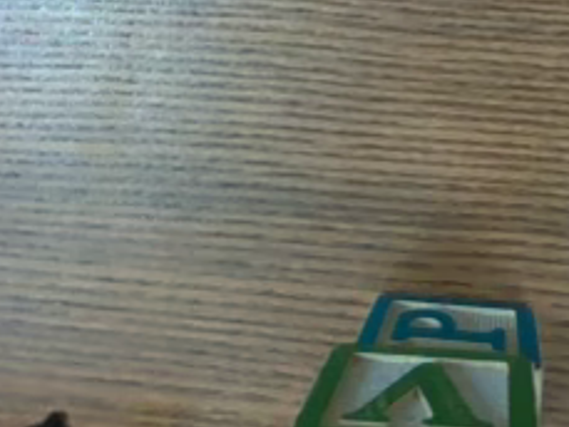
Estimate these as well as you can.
the spot at [366, 155] depth from viewpoint (cm): 14.7
the spot at [314, 70] depth from viewpoint (cm): 14.7
the spot at [478, 418] depth from viewpoint (cm): 9.8
